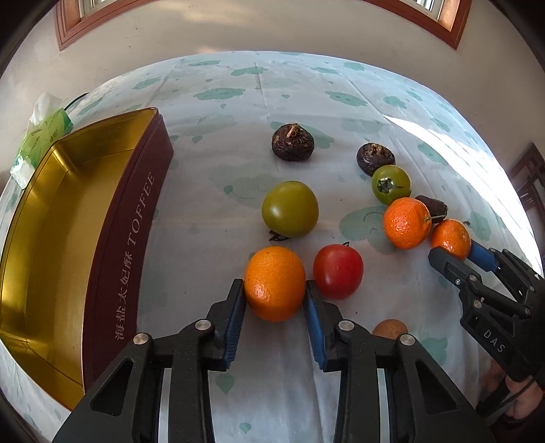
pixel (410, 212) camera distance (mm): 124
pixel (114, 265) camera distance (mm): 93
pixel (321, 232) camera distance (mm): 151
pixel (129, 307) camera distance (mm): 105
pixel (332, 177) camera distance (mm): 177
